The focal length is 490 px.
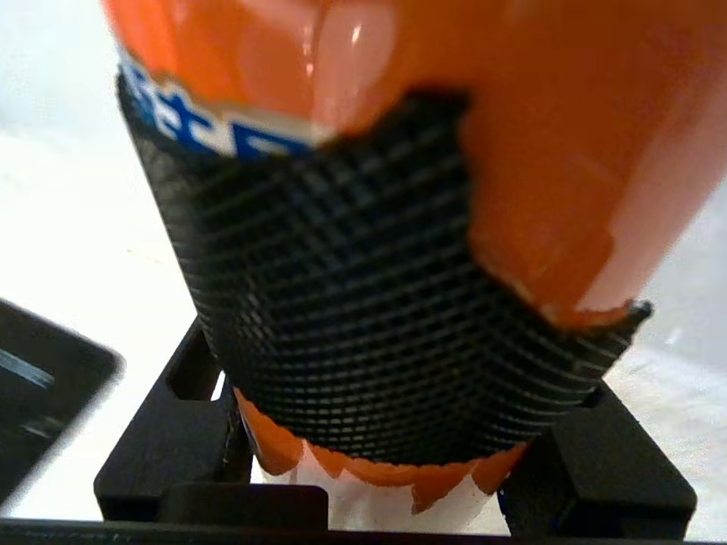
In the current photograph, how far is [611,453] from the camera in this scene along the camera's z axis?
3.53 inches

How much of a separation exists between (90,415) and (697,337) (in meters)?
0.241

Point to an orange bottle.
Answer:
[518, 151]

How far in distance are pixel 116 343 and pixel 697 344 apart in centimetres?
24.4

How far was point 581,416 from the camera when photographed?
9.6 cm

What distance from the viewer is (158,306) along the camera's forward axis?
0.243 meters

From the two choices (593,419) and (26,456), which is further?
(26,456)

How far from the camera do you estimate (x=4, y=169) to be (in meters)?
0.267

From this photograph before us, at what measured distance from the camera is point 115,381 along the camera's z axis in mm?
213

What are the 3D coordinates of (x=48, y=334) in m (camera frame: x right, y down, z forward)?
(-0.154, 0.030, 0.225)

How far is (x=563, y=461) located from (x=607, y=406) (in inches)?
0.75

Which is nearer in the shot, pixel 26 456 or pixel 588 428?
pixel 588 428

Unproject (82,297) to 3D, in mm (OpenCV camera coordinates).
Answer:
(-147, 13, 244)

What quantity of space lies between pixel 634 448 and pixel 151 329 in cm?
20.9

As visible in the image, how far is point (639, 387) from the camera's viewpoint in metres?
0.200

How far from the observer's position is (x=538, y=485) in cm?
9.3

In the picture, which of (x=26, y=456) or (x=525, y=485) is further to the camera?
(x=26, y=456)

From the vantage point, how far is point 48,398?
0.204 meters
